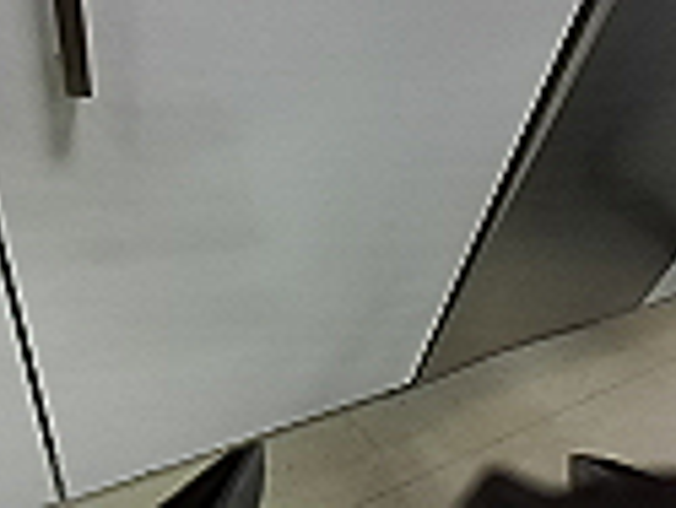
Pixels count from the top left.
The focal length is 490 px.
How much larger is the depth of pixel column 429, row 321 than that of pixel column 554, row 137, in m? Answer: 0.155
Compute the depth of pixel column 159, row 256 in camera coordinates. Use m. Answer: 0.403
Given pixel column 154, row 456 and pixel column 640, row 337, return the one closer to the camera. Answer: pixel column 154, row 456
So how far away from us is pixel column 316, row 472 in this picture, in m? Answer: 0.721
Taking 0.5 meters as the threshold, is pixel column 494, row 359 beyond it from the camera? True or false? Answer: True
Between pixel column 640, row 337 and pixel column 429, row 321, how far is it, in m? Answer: 0.749
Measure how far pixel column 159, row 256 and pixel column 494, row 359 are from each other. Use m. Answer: 0.783
